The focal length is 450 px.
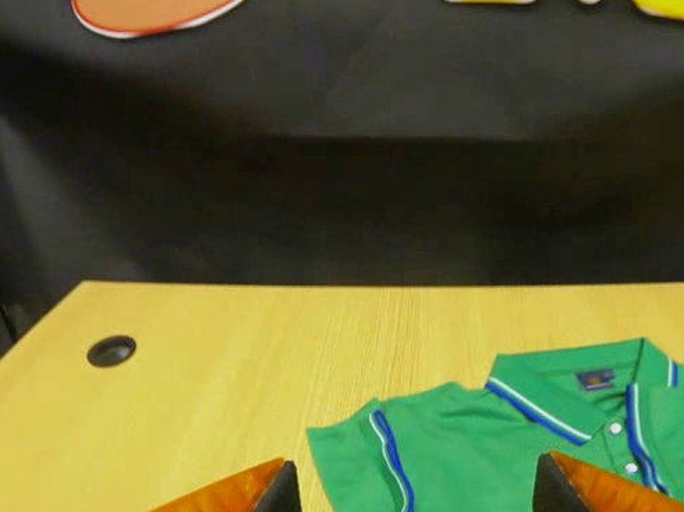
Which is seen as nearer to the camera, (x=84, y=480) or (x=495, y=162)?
(x=84, y=480)

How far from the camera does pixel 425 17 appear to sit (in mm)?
349

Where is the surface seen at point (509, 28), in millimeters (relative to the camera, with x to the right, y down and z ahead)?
(144, -237, 336)

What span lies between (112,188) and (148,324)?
198 mm

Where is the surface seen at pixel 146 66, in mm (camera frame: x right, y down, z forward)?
(-224, -231, 418)

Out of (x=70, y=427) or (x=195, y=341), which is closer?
(x=70, y=427)

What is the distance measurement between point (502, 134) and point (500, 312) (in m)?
0.205

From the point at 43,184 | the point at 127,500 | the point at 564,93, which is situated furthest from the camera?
the point at 43,184

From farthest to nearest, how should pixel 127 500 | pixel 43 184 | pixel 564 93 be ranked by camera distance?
pixel 43 184 > pixel 564 93 > pixel 127 500

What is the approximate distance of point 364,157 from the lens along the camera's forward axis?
0.429 metres

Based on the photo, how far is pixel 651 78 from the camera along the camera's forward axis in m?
0.318

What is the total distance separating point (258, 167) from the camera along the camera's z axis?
456 millimetres

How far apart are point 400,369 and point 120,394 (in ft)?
0.891

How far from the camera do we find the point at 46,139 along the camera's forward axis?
1.587 ft

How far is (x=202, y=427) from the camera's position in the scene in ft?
1.139

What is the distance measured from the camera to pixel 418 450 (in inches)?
11.67

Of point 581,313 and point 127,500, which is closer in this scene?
point 127,500

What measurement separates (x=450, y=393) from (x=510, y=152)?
259 millimetres

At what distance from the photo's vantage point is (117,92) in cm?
44.0

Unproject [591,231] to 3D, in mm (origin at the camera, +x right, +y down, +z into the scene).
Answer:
(263, -28, 419)

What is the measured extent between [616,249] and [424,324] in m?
0.235

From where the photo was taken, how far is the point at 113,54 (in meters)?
0.418

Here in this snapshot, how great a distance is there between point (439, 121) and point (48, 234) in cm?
56.2
